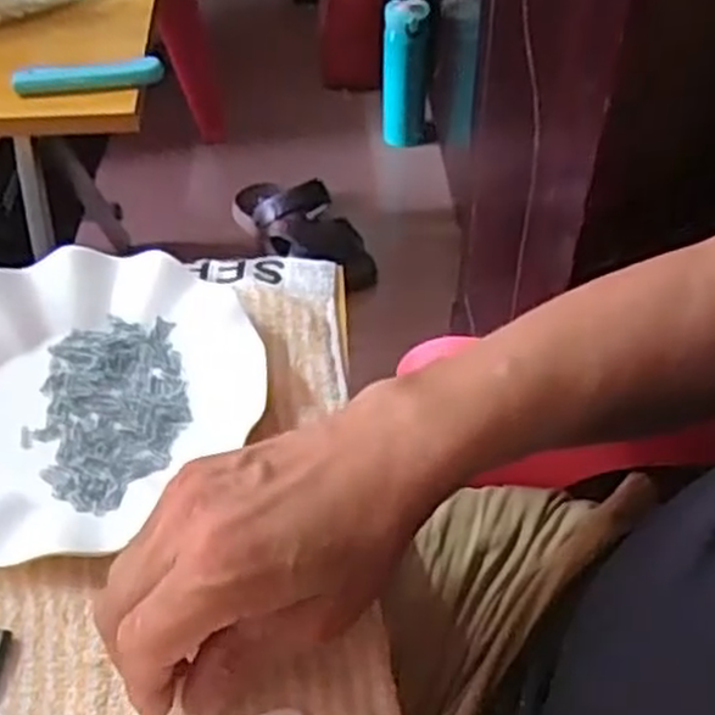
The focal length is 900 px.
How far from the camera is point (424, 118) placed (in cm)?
147.9

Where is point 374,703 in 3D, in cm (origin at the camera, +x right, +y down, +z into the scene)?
(0.6, 13.5, 33.9)

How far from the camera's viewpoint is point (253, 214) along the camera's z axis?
1.285m

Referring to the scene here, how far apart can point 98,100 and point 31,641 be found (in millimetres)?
407

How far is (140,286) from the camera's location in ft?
1.569

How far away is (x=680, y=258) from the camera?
0.413m

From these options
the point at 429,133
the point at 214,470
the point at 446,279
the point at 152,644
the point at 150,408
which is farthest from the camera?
the point at 429,133

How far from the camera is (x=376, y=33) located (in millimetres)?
1511

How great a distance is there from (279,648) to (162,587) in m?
0.055

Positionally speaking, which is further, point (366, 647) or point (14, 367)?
point (14, 367)

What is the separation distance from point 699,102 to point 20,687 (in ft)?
1.574

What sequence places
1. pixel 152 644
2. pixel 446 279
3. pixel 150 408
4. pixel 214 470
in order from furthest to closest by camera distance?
1. pixel 446 279
2. pixel 150 408
3. pixel 214 470
4. pixel 152 644

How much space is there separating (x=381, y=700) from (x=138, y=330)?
0.752 feet

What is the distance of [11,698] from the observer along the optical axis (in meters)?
0.340

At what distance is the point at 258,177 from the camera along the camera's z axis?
4.581ft

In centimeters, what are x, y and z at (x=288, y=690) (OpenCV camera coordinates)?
(-2.7, 13.0, 33.9)

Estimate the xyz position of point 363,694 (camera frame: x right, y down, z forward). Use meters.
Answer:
(0.002, 0.132, 0.341)

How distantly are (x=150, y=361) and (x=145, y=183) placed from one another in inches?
37.66

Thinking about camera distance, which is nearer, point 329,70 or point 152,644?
point 152,644

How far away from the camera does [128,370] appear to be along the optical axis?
0.452 metres

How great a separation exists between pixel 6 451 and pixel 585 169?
0.344 metres

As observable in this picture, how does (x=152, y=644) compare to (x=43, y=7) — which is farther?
(x=43, y=7)

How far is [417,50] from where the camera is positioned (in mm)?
1388
